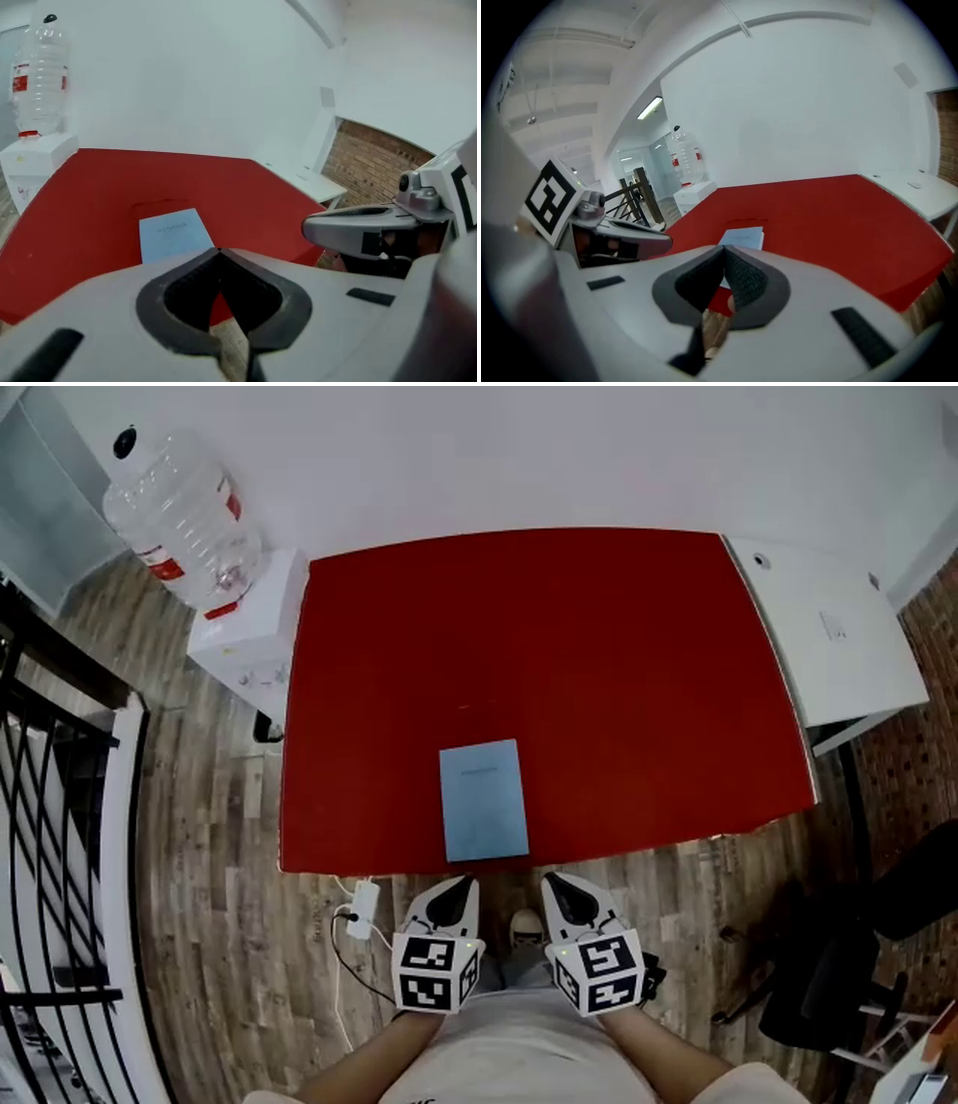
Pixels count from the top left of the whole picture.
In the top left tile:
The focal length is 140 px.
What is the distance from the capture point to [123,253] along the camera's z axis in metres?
0.234

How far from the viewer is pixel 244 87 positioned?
821mm

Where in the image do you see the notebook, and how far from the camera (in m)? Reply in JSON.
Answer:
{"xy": [176, 233], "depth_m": 0.321}

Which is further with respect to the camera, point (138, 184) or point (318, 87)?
point (318, 87)

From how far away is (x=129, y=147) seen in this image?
0.646 meters

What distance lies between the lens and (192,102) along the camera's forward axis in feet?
2.319

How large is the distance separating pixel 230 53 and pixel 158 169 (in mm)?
795

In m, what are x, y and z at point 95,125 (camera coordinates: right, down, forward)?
(-0.711, -0.322, 0.478)

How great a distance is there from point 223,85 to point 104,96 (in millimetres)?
665

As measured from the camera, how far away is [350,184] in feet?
4.748

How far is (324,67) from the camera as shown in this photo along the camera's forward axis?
42.67 inches

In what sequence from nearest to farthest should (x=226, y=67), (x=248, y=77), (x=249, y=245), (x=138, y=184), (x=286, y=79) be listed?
(x=249, y=245) → (x=138, y=184) → (x=226, y=67) → (x=248, y=77) → (x=286, y=79)

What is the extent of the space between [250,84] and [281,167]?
70.6 cm

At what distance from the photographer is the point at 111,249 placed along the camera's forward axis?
22.7 cm

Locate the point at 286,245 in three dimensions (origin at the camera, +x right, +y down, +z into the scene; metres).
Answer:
(0.146, 0.166, 0.429)

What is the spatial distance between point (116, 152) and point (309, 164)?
180.3 cm

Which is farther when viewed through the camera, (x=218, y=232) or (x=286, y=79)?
(x=286, y=79)

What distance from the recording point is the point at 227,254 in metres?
0.103
